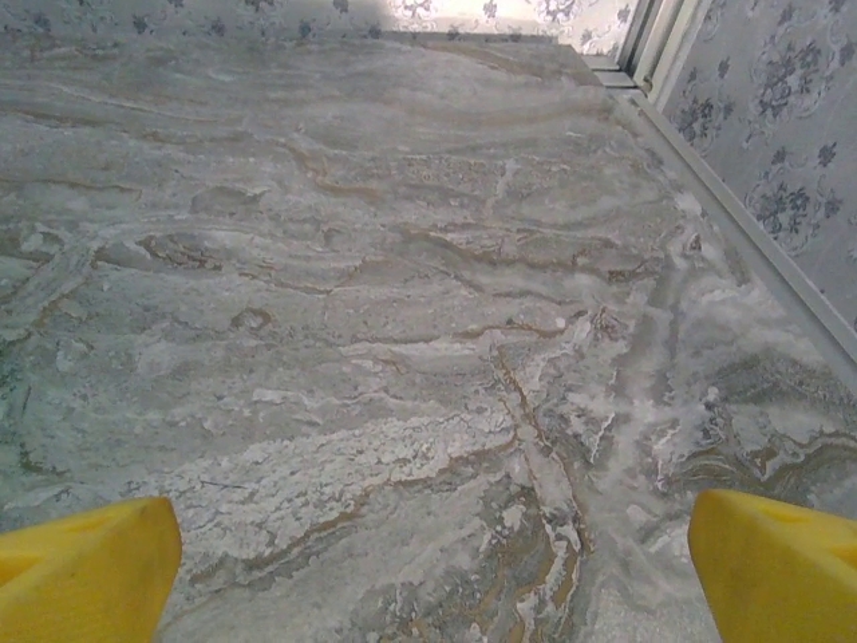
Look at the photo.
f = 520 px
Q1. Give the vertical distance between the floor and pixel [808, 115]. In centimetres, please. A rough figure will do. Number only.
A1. 2

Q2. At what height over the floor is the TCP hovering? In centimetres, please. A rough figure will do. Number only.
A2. 7

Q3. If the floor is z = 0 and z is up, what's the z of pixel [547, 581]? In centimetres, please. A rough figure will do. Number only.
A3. 0

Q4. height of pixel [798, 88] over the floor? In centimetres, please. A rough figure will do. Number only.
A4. 3

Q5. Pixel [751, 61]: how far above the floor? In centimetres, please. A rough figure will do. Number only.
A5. 2

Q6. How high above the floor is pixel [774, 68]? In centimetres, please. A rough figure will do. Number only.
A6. 3

